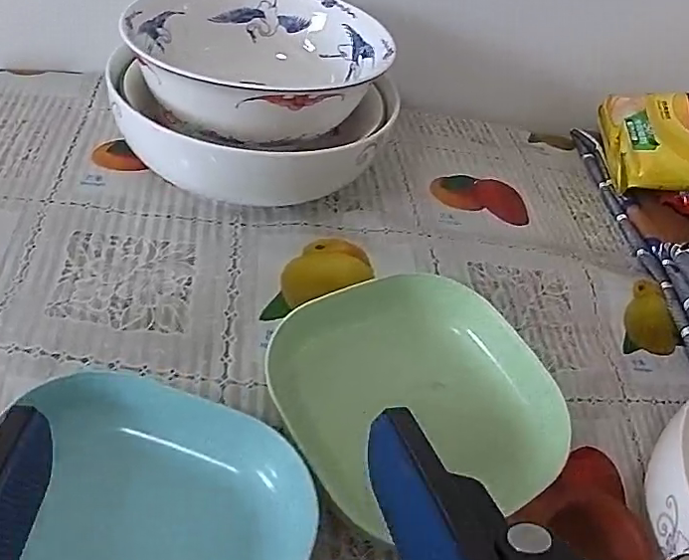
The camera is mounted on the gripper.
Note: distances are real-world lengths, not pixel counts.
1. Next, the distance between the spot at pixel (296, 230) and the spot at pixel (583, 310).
20.4 centimeters
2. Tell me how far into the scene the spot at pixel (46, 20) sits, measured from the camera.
43.8 centimeters
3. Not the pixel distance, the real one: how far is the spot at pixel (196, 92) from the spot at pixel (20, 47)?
24.8 centimeters
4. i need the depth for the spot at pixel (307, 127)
35.6 centimeters
